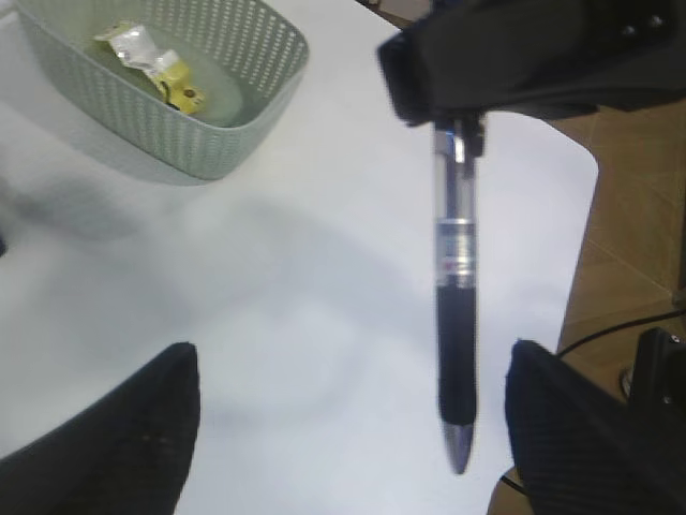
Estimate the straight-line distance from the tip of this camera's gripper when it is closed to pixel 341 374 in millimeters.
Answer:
322

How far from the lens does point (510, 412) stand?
0.381ft

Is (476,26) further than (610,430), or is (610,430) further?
(476,26)

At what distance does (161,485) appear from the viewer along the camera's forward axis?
0.325 ft

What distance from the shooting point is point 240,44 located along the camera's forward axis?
20.86 inches

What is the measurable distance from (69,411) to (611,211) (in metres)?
2.06

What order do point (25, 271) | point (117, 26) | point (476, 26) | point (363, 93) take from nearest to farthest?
point (476, 26)
point (25, 271)
point (117, 26)
point (363, 93)

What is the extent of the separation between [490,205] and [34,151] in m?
0.44

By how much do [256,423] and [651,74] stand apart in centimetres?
34.4

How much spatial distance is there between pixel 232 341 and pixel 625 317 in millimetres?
1720

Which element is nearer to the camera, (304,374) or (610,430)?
(610,430)

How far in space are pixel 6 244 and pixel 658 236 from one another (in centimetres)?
219.8

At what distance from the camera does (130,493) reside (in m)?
0.09

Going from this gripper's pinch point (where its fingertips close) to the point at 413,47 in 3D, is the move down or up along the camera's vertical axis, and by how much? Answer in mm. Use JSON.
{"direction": "up", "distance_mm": 77}

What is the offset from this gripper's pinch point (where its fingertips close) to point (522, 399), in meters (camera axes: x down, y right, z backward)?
(0.001, 0.035, 0.011)

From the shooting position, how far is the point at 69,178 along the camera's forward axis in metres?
0.43

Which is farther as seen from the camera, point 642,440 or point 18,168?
point 18,168

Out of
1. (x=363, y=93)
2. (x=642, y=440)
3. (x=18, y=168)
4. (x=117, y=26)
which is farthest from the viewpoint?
(x=363, y=93)

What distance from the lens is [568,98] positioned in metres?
0.14

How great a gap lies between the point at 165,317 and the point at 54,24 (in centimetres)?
29.0

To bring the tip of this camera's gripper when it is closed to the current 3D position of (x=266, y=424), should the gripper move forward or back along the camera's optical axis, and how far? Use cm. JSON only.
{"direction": "forward", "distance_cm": 27.4}

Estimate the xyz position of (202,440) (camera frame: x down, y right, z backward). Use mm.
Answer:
(141, -100, -375)

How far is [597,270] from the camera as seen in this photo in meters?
1.84

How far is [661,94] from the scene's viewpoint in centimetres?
14.0

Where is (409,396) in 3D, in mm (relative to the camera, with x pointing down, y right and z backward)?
(131, 56, -444)

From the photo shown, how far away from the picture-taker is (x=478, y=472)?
0.43 metres

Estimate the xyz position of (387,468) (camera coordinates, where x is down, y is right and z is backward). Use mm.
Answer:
(176, 34, -410)
